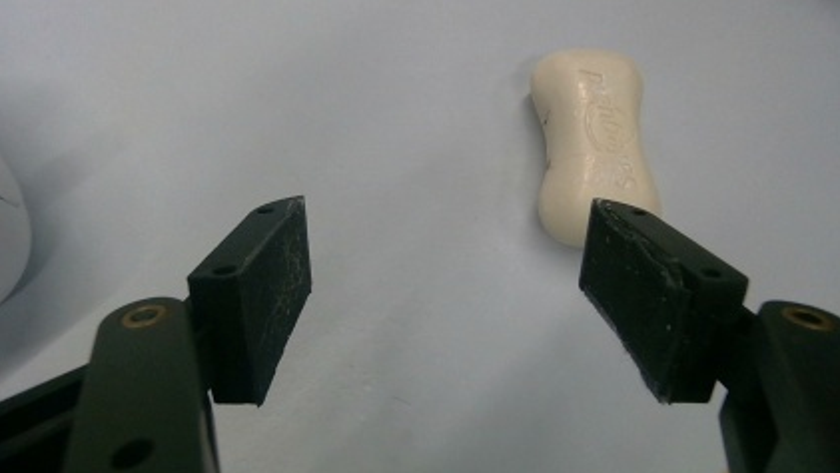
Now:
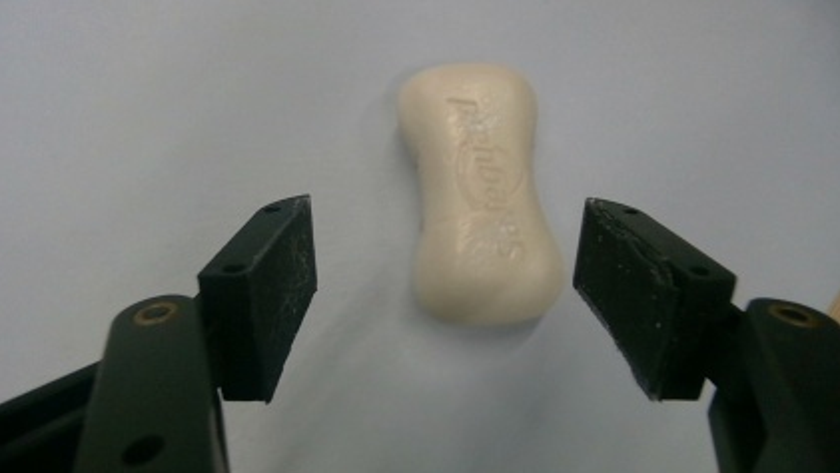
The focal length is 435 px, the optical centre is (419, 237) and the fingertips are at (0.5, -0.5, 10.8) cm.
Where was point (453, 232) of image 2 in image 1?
[581, 165]
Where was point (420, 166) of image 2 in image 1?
[549, 120]
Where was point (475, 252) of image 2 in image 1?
[598, 180]
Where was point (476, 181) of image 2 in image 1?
[599, 130]
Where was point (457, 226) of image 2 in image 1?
[585, 161]
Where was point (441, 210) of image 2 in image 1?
[571, 150]
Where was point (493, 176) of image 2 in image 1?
[613, 128]
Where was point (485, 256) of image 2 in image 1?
[606, 184]
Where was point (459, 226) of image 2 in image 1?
[586, 161]
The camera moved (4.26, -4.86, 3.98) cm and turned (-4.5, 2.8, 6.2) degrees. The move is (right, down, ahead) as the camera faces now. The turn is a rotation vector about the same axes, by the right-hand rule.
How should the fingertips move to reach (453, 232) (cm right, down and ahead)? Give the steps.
In image 1: (581, 165)
Lens distortion: small
Without the rotation = (581, 165) rotated by (4.5, -2.8, -6.2) degrees = (549, 115)
Disparity in y = 115 - 232 = -117 px
Pixels from centre = 115 - 237 = -122 px
Depth = (focal length × move down - pixels from centre × move ahead) / disparity = (435 × (-4.86) - (-122) × 3.98) / (-117) = (-2114.1 - (-485.56)) / (-117) = -1628.54 / (-117) = 13.9 cm
Right of the camera = (x - centre x) × depth / focal length = (453 - 419) × 13.9 / 435 = 1.1 cm
Down from the camera = (y - centre y) × depth / focal length = (232 - 237) × 13.9 / 435 = -0.2 cm
Offset = (right, down, depth) - fingertips = (1.1, -0.2, 13.9) - (0.5, -0.5, 10.8) = (0.6, 0.3, 3.1) cm
Between the fingers? no
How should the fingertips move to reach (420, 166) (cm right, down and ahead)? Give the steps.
In image 1: (549, 120)
Lens distortion: small
Without the rotation = (549, 120) rotated by (4.5, -2.8, -6.2) degrees = (514, 72)
Disparity in x = 514 - 420 = 94 px
Pixels from centre = 514 - 419 = 95 px
Depth = (focal length × move right - pixels from centre × move ahead) / disparity = (435 × 4.26 - 95 × 3.98) / 94 = (1853.1 - 378.1) / 94 = 1475 / 94 = 15.7 cm
Right of the camera = (x - centre x) × depth / focal length = (420 - 419) × 15.7 / 435 = 0.0 cm
Down from the camera = (y - centre y) × depth / focal length = (166 - 237) × 15.7 / 435 = -2.6 cm
Offset = (right, down, depth) - fingertips = (0.0, -2.6, 15.7) - (0.5, -0.5, 10.8) = (-0.5, -2.1, 4.9) cm
Between the fingers? no
